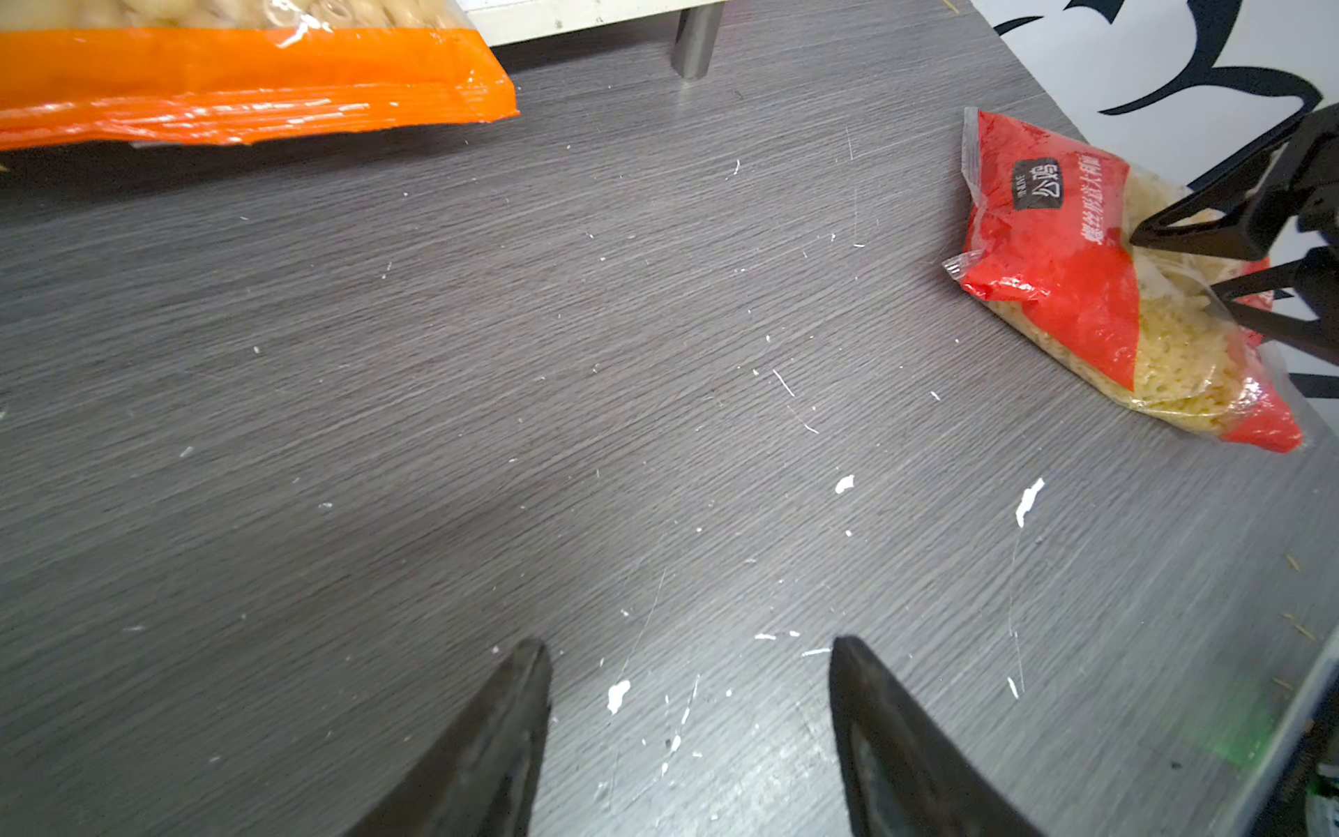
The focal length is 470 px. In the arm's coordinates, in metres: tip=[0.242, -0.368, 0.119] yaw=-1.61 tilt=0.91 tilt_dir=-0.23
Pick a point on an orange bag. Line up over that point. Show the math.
Orange bag: at (160, 71)
Going straight down, the gripper lands at: (619, 646)
Offset right in the picture ≈ -0.143 m
Offset up in the picture ≈ 0.136 m
Picture right, in the arm's axes = (cos(yaw), sin(yaw)) = (cos(-1.61), sin(-1.61)) = (-0.039, -0.999)
Picture up, in the arm's axes = (-sin(yaw), cos(yaw)) = (0.999, -0.039)
Move = offset right × picture right + offset up × picture up = -0.143 × (-0.039, -0.999) + 0.136 × (0.999, -0.039) = (0.141, 0.138) m
Target = tip + move = (0.242, -0.368) + (0.141, 0.138) = (0.383, -0.230) m
Length of the move = √(0.141² + 0.138²) = 0.197 m
Already lined up (within 0.02 m)? 0.197 ≥ 0.02, so no
